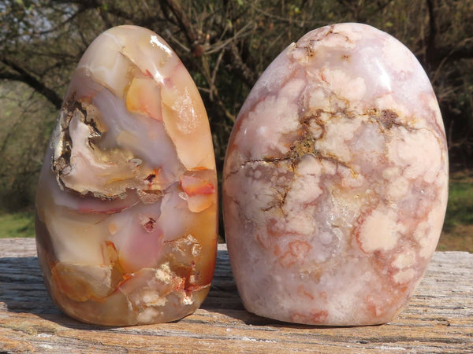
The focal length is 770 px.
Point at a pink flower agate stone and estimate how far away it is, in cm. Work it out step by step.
Location: (337, 179)
Edges: (313, 323), (360, 26)
Size in the image = √((360 - 313)² + (323 - 26)²) = 301 px
True size ≈ 12.4 cm
Depth = focal length × true size / size in the image = 770 × 12.4 / 301 = 31.7 cm
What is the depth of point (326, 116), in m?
0.32
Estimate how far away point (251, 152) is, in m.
0.32
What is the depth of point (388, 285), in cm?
31.9
